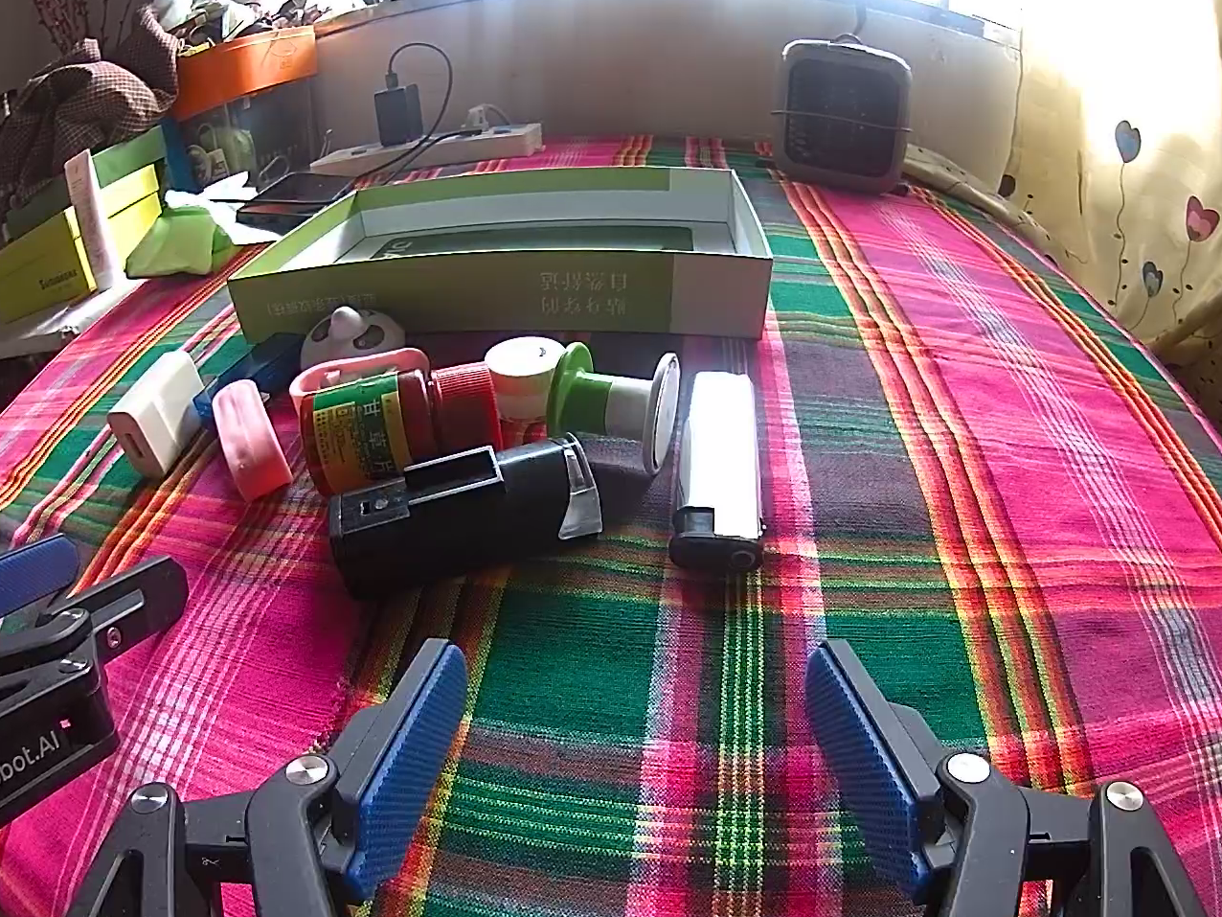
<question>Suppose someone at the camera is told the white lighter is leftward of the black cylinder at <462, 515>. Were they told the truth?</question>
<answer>No.</answer>
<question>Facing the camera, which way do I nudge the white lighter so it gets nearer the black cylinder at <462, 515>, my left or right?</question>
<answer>Right.</answer>
